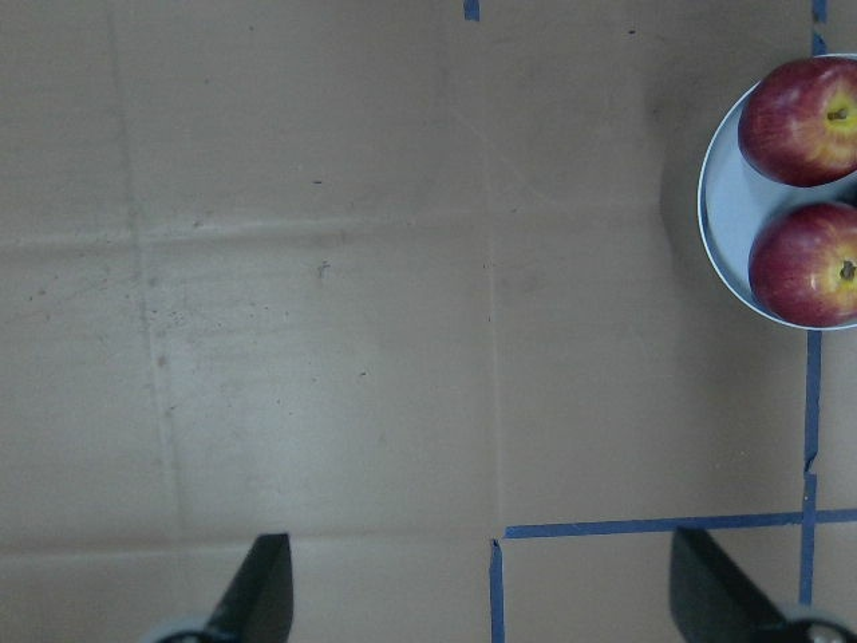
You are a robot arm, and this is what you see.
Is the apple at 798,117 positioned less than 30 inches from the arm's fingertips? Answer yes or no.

yes

